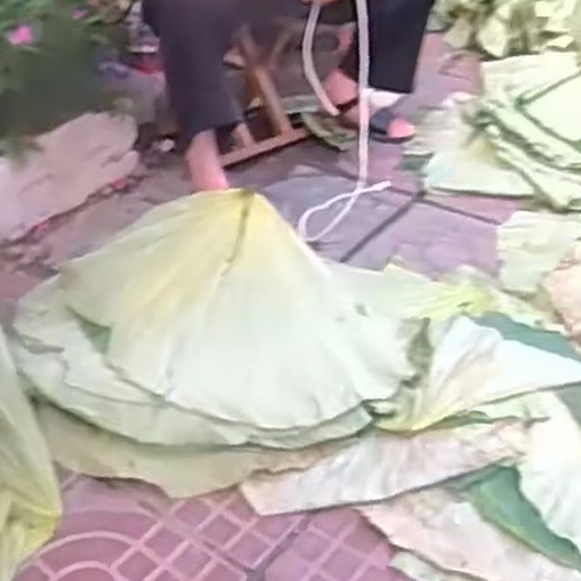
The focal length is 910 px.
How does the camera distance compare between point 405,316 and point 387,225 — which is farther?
point 387,225

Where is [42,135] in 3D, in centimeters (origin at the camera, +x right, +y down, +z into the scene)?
(-47.5, -29.8, 171.4)

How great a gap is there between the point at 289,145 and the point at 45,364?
926 millimetres

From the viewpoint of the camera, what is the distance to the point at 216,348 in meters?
1.34

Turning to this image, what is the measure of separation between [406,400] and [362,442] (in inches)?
4.11

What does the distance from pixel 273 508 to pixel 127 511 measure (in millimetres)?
217

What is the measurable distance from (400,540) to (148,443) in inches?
14.38

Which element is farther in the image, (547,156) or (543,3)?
(543,3)

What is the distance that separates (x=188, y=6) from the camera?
1.58 metres

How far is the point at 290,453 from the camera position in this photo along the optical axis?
126.3 centimetres

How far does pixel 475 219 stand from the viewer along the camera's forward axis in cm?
176.3

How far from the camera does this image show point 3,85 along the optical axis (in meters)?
1.62

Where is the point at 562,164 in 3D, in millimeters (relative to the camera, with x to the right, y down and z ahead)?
(537, -249, 1833)

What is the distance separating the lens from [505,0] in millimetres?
2278

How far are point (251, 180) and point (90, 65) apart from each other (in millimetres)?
474

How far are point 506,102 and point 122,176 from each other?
32.90 inches

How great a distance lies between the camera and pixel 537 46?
2257 millimetres

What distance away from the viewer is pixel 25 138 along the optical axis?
1.70 m

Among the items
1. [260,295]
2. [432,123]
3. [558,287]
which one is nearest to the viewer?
[260,295]

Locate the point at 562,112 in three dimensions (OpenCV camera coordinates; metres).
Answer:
(0.540, -0.355, 1.845)

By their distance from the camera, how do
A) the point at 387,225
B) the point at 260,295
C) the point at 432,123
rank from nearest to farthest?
1. the point at 260,295
2. the point at 387,225
3. the point at 432,123

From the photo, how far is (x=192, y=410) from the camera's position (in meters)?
1.28

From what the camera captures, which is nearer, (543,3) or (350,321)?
(350,321)
